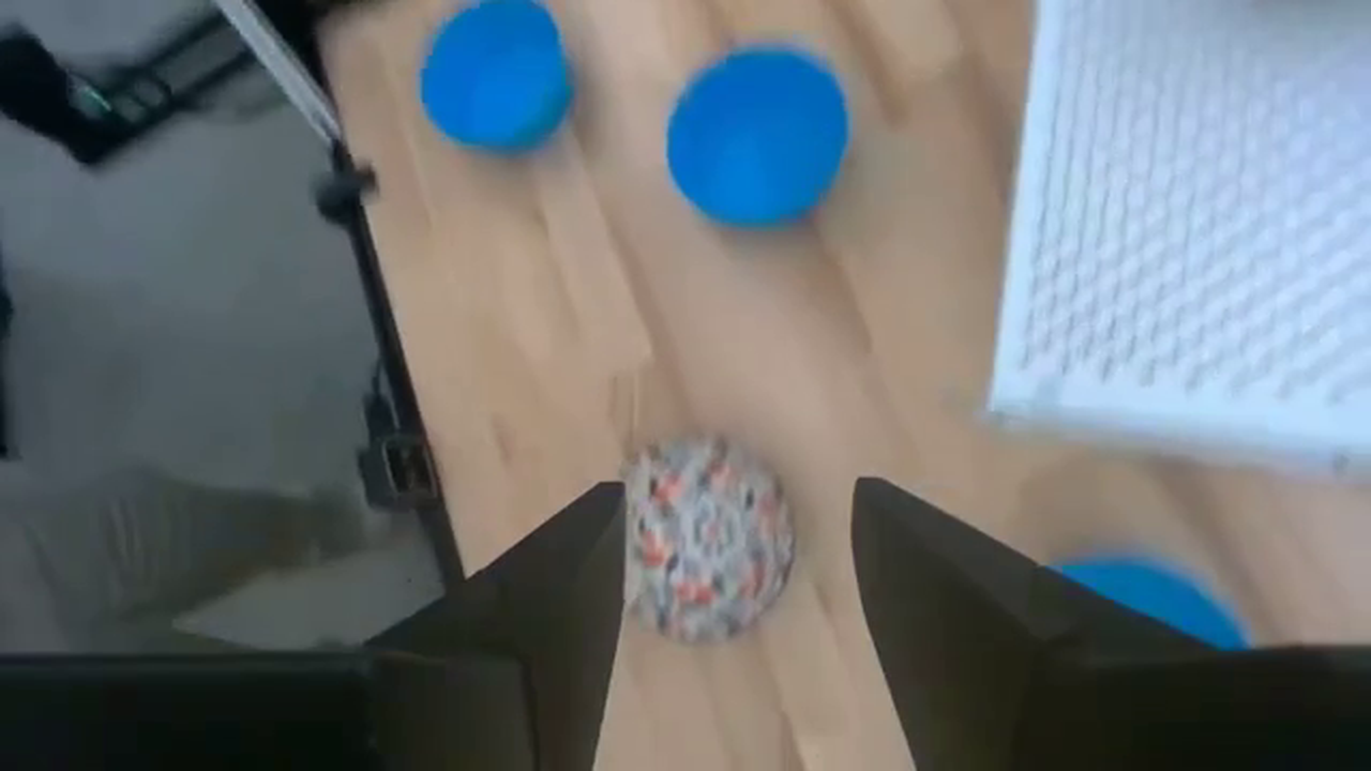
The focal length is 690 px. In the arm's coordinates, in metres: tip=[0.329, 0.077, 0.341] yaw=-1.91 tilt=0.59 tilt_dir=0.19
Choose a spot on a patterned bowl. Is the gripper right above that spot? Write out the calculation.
Patterned bowl: pixel (712, 527)
Spot straight below the gripper: (870, 493)
Error right in the image ≈ -0.086 m
Error up in the image ≈ -0.021 m
Image right, in the arm's axes = (cos(yaw), sin(yaw)) = (cos(-1.91), sin(-1.91)) = (-0.333, -0.943)
Image up, in the arm's axes = (-sin(yaw), cos(yaw)) = (0.943, -0.333)
Move = error right × image right + error up × image up = -0.086 × (-0.333, -0.943) + (-0.021) × (0.943, -0.333) = (0.009, 0.088) m
Target = tip + move = (0.329, 0.077) + (0.009, 0.088) = (0.338, 0.165) m
Distance to move = √(0.009² + 0.088²) = 0.088 m
Lined up (within 0.02 m)? 0.088 ≥ 0.02, so no
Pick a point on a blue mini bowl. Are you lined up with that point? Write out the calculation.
Blue mini bowl: pixel (1140, 581)
Spot straight below the gripper: (870, 493)
Error right in the image ≈ 0.140 m
Error up in the image ≈ -0.046 m
Image right, in the arm's axes = (cos(yaw), sin(yaw)) = (cos(-1.91), sin(-1.91)) = (-0.333, -0.943)
Image up, in the arm's axes = (-sin(yaw), cos(yaw)) = (0.943, -0.333)
Move = error right × image right + error up × image up = 0.140 × (-0.333, -0.943) + (-0.046) × (0.943, -0.333) = (-0.090, -0.117) m
Target = tip + move = (0.329, 0.077) + (-0.090, -0.117) = (0.239, -0.040) m
Distance to move = √((-0.090)² + (-0.117)²) = 0.148 m
Lined up (within 0.02 m)? 0.148 ≥ 0.02, so no
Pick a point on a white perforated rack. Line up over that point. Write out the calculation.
White perforated rack: pixel (1183, 345)
Spot straight below the gripper: (870, 493)
Error right in the image ≈ 0.135 m
Error up in the image ≈ 0.062 m
Image right, in the arm's axes = (cos(yaw), sin(yaw)) = (cos(-1.91), sin(-1.91)) = (-0.333, -0.943)
Image up, in the arm's axes = (-sin(yaw), cos(yaw)) = (0.943, -0.333)
Move = error right × image right + error up × image up = 0.135 × (-0.333, -0.943) + 0.062 × (0.943, -0.333) = (0.014, -0.148) m
Target = tip + move = (0.329, 0.077) + (0.014, -0.148) = (0.343, -0.071) m
Distance to move = √(0.014² + (-0.148)²) = 0.149 m
Lined up before moving (within 0.02 m)? 0.149 ≥ 0.02, so no
